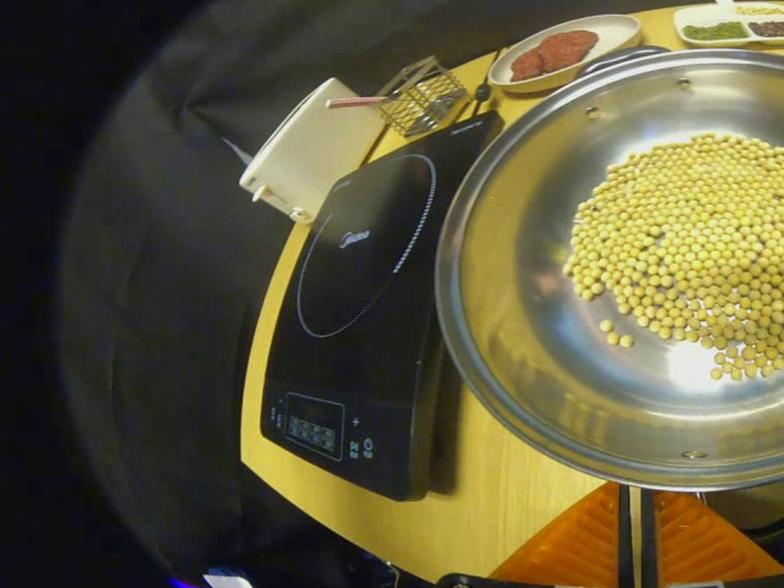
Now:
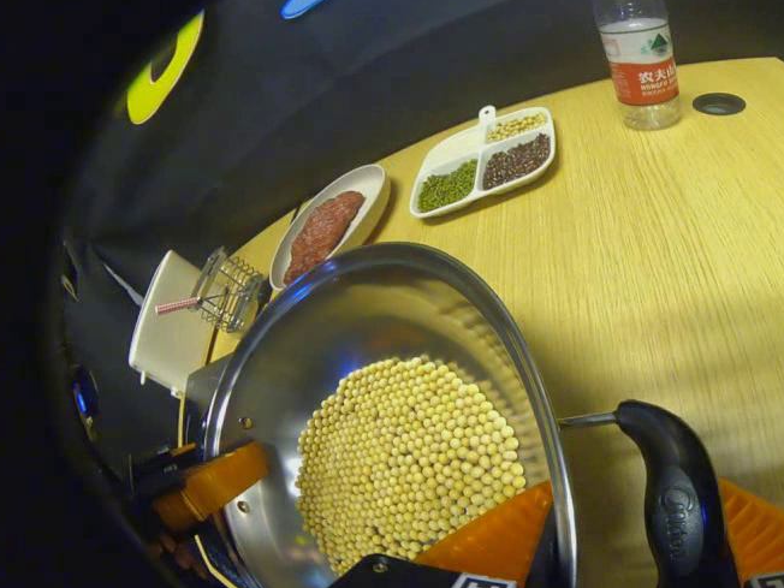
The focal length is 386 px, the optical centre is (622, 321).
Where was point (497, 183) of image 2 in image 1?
[769, 36]
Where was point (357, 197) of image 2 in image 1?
[592, 35]
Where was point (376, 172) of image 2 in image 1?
[616, 19]
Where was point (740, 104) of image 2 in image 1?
out of view
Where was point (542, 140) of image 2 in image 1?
out of view
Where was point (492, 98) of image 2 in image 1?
out of view
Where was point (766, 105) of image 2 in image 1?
out of view
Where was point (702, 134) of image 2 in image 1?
out of view
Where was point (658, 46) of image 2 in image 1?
out of view
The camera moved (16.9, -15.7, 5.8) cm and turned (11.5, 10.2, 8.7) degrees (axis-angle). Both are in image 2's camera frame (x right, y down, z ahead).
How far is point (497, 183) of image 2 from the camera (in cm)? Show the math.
In image 1: (769, 36)
Lens distortion: too large to triangulate
Depth by eye ≈ 31.6 cm
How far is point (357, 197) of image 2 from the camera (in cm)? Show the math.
In image 1: (592, 35)
Lens distortion: too large to triangulate
Depth by eye ≈ 38.9 cm
